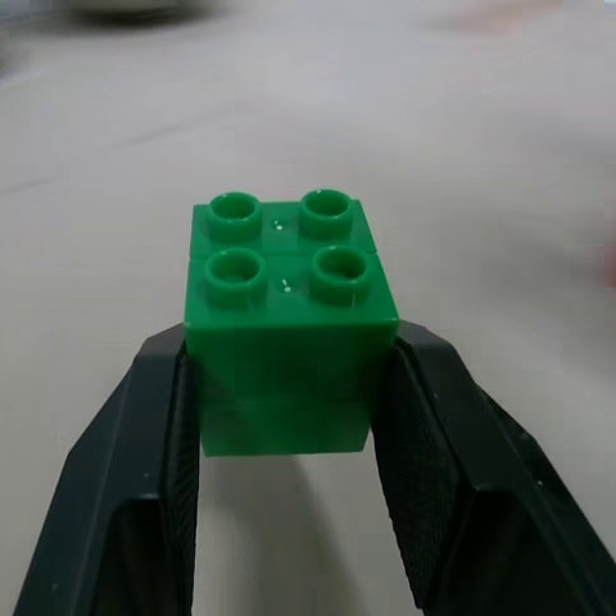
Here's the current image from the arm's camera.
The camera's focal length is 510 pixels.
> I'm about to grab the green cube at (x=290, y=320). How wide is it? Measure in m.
about 0.032 m
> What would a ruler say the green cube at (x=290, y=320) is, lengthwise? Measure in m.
about 0.049 m
